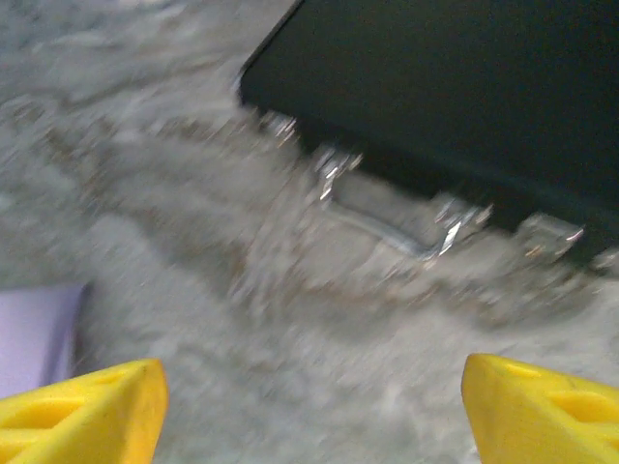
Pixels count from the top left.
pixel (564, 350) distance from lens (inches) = 9
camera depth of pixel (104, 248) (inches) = 13
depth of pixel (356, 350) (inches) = 10
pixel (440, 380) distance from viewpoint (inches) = 9
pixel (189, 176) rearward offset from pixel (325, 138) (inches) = 3
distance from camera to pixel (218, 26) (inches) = 17
